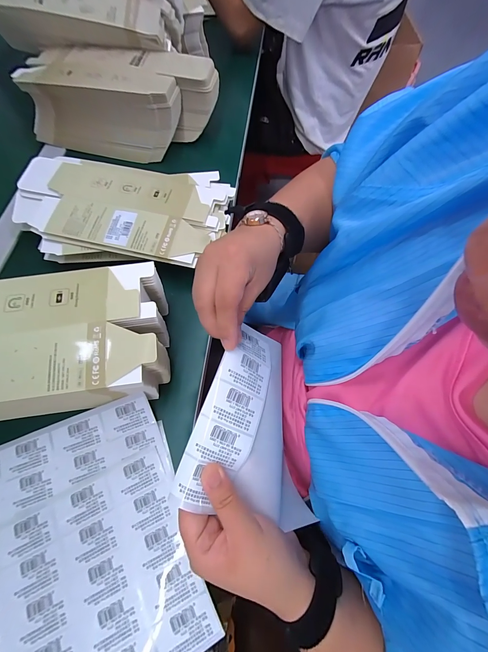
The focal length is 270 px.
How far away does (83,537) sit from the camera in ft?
0.80

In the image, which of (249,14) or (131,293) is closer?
(131,293)

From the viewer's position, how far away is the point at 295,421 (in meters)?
0.30

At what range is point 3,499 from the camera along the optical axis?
0.26m

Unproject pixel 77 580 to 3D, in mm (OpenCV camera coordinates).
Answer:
(-147, 224, 232)

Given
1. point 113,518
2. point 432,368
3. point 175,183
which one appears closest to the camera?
point 432,368

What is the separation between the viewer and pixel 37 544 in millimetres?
241

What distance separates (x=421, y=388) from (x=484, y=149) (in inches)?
6.15

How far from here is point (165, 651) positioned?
0.718ft

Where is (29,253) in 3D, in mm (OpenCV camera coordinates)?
(-305, -102, 379)

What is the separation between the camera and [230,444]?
0.717 ft

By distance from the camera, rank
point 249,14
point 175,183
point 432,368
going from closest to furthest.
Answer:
point 432,368, point 175,183, point 249,14

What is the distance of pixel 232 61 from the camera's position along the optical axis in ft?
2.00

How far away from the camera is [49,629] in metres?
0.22

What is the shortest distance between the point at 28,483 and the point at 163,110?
0.50m

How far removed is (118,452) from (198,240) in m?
0.26

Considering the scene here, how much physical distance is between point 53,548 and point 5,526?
0.170 feet

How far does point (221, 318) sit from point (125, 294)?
0.346 ft

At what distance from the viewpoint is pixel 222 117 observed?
48.8cm

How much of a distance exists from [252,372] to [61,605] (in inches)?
10.14

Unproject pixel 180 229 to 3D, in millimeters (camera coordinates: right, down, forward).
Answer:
(-81, -122, 343)

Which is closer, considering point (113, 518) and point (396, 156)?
point (396, 156)

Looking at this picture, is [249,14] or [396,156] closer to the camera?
[396,156]
